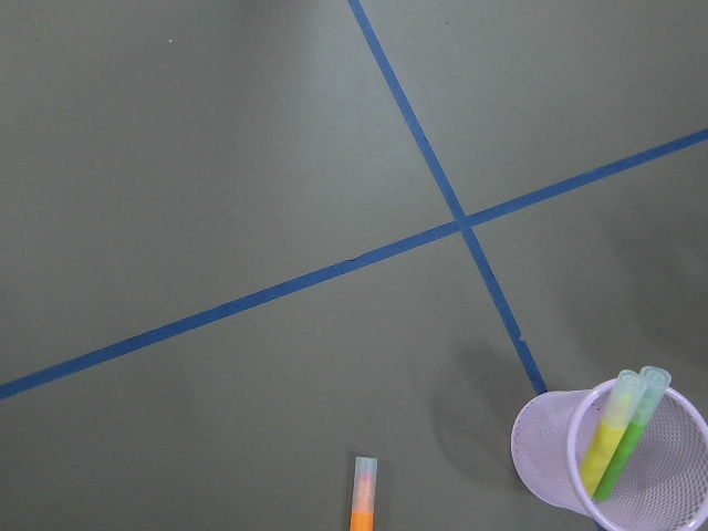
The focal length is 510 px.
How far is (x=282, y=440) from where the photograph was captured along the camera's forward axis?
1.213ft

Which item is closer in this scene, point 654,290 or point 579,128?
point 654,290

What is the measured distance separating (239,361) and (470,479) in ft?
0.623

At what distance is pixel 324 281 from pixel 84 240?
18.8cm

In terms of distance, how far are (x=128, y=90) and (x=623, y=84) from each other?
0.441m

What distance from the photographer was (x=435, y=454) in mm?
375

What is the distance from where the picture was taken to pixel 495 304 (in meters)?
0.408

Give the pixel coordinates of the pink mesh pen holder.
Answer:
(551, 460)

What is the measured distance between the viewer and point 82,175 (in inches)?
16.18

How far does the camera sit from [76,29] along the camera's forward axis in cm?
44.6

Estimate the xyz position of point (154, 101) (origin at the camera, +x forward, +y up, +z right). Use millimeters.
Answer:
(433, 140, -168)

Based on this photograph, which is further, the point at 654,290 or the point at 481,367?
the point at 654,290

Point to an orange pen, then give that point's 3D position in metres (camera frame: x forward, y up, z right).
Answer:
(365, 500), at (0.353, -0.160, 0.008)

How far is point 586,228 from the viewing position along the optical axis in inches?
16.97

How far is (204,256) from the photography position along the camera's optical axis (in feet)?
1.316

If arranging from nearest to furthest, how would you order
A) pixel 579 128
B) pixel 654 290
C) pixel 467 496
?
pixel 467 496, pixel 654 290, pixel 579 128

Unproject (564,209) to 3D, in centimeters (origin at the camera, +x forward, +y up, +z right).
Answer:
(43.4, 4.9, 17.8)

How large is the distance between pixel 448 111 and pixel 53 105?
33.3 centimetres

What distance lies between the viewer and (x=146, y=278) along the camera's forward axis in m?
0.393
